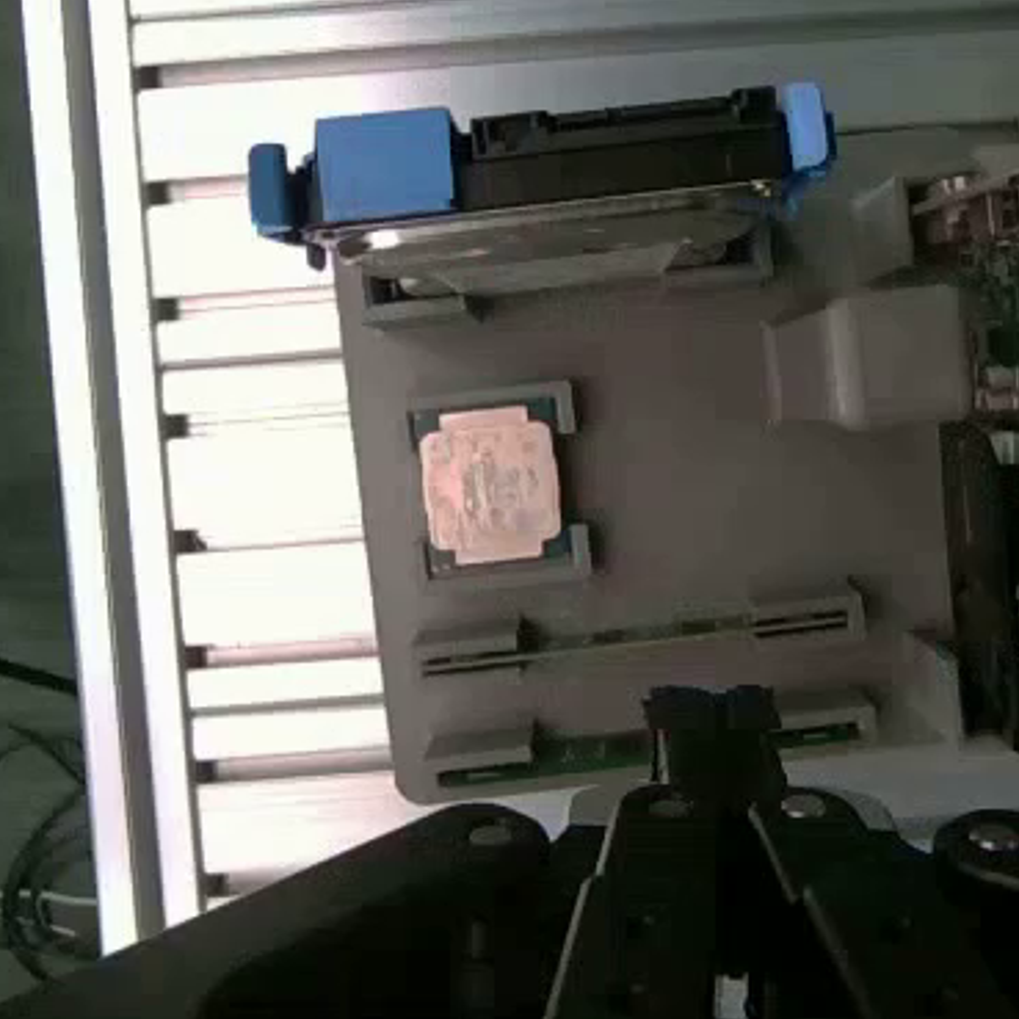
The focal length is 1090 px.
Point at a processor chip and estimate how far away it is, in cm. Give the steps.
Pixel: (490, 470)
Edge pixels: (481, 408), (498, 562)
Size in pixels = √((498 - 481)² + (562 - 408)²) = 155 px
Real size ≈ 4.9 cm
Distance from the camera = focal length × real size / size in pixels = 1090 × 4.9 / 155 = 34.5 cm
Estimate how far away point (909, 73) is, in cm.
36.0
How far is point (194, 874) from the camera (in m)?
0.369
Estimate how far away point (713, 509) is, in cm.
35.1
